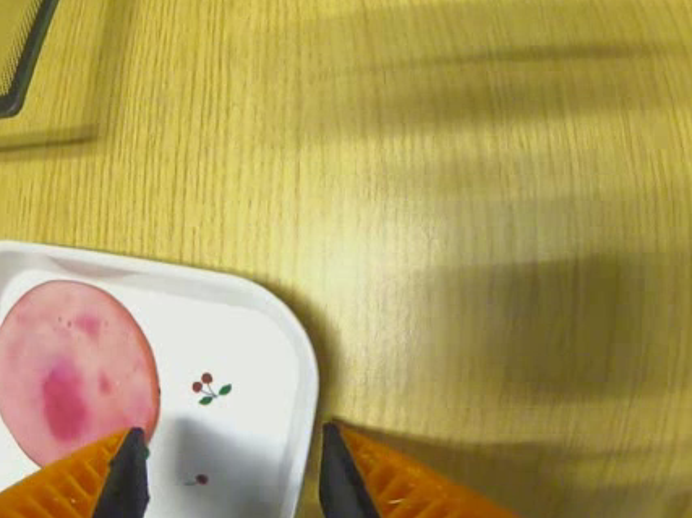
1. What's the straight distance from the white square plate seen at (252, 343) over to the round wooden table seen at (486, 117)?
Around 0.111 meters, point to point.
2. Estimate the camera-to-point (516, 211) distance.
It's 0.154 meters away.
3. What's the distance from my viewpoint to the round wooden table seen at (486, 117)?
Approximately 0.156 meters.
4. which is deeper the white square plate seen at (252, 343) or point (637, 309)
I'd go with the white square plate seen at (252, 343).
